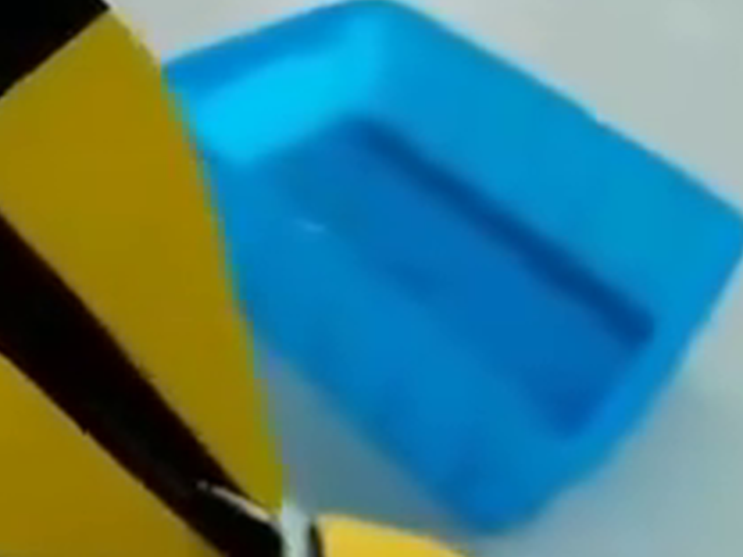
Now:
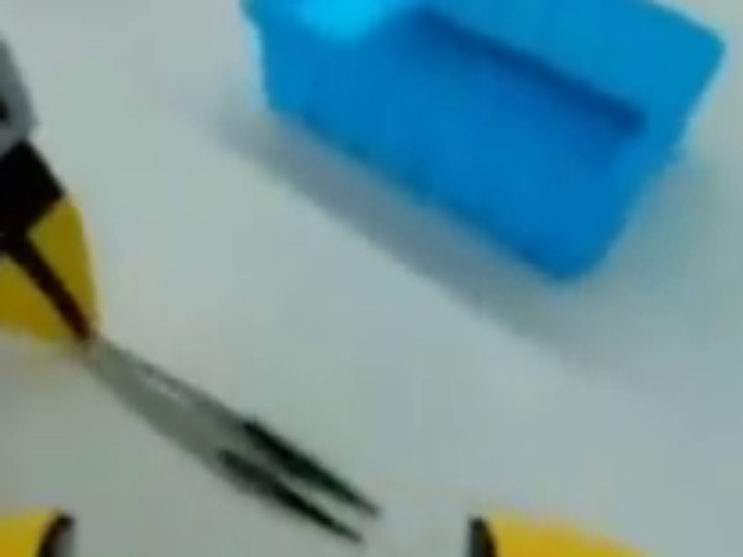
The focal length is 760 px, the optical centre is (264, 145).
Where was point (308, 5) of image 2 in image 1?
[222, 97]
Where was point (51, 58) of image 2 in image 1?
out of view
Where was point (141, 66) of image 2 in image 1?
hidden
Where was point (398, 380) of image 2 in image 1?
out of view
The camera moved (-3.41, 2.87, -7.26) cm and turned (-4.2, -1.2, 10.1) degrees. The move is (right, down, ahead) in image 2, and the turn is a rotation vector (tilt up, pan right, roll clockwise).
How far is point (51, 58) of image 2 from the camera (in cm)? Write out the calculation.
Match in image 1: out of view, so can't triangulate
Depth ≈ 38.0 cm
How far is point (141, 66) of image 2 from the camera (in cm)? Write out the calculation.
Match in image 1: hidden, so can't triangulate
Depth ≈ 37.1 cm
